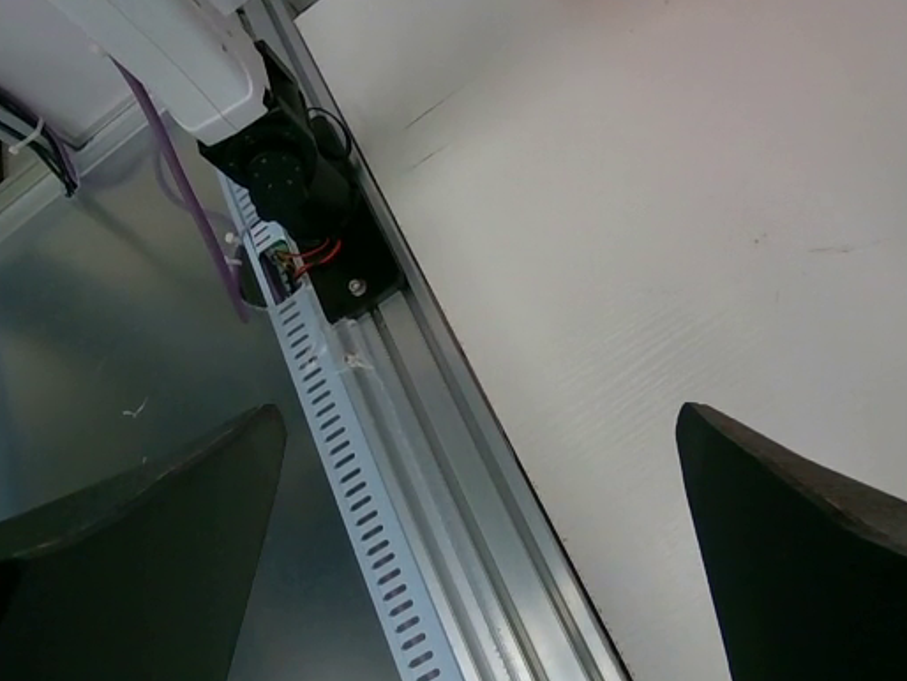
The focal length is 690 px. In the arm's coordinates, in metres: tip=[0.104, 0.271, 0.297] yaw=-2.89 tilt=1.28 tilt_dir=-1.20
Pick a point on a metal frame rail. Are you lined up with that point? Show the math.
Metal frame rail: at (449, 441)
Spot straight below the gripper: (665, 540)
Error right in the picture ≈ -0.138 m
Error up in the picture ≈ 0.071 m
Picture right, in the arm's axes = (cos(yaw), sin(yaw)) = (cos(-2.89), sin(-2.89)) = (-0.969, -0.249)
Picture up, in the arm's axes = (-sin(yaw), cos(yaw)) = (0.249, -0.969)
Move = error right × picture right + error up × picture up = -0.138 × (-0.969, -0.249) + 0.071 × (0.249, -0.969) = (0.151, -0.034) m
Target = tip + move = (0.104, 0.271) + (0.151, -0.034) = (0.255, 0.237) m
Distance to move = √(0.151² + (-0.034)²) = 0.155 m
Lined up (within 0.02 m)? 0.155 ≥ 0.02, so no
